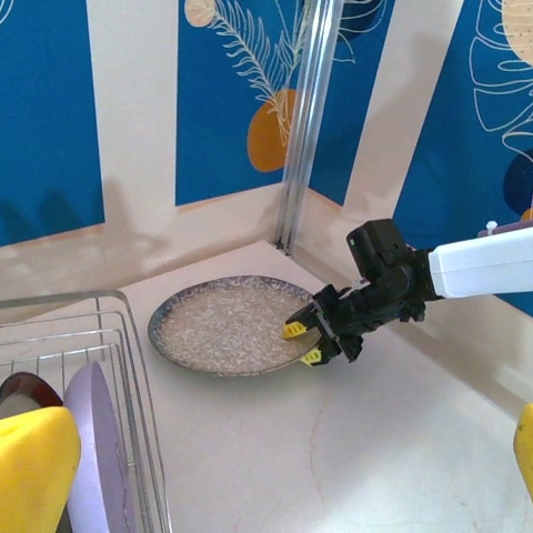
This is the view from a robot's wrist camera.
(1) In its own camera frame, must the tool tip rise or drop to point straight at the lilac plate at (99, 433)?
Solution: In the camera picture, the jaws need to travel toward the lilac plate at (99, 433) by going down.
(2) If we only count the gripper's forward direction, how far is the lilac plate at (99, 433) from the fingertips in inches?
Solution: In the gripper's forward direction, the gap from the tips to the lilac plate at (99, 433) measures 6.6 in.
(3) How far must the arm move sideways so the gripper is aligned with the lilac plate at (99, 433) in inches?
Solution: To be in line with the lilac plate at (99, 433), the fingertips should slide 5.7 in left.
